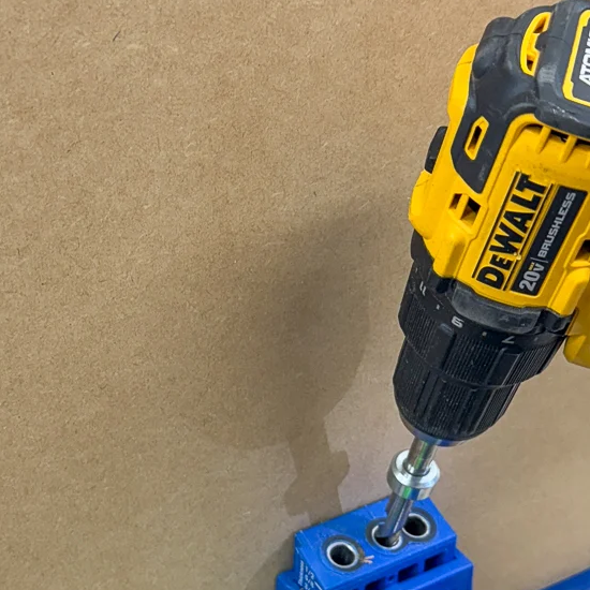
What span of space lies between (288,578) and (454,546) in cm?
11

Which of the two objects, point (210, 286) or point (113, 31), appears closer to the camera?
point (113, 31)

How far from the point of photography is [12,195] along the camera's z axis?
1.41 ft

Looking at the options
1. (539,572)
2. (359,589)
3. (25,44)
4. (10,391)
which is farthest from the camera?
(539,572)

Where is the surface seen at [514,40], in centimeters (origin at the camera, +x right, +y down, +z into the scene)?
(9, -10, 44)

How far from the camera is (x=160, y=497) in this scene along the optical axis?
0.56m

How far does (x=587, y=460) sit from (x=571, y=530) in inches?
2.7

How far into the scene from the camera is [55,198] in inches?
17.3

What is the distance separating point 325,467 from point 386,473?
5 centimetres

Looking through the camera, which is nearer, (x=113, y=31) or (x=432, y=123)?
(x=113, y=31)

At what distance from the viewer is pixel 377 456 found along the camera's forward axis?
65 centimetres

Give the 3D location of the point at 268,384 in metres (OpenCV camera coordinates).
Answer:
(-0.01, 0.05, 0.56)

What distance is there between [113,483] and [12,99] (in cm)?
22

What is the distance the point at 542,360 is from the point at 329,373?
0.40 feet

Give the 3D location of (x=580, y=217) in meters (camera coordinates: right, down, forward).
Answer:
(0.12, -0.03, 0.45)

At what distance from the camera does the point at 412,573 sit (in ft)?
2.10

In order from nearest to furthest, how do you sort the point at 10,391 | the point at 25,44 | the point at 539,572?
1. the point at 25,44
2. the point at 10,391
3. the point at 539,572

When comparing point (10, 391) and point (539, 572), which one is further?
point (539, 572)

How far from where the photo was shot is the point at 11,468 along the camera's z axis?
495 mm

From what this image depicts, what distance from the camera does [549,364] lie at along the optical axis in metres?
0.68

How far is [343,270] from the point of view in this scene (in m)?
0.55

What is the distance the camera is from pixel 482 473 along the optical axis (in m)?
0.71

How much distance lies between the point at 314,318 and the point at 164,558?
164 mm
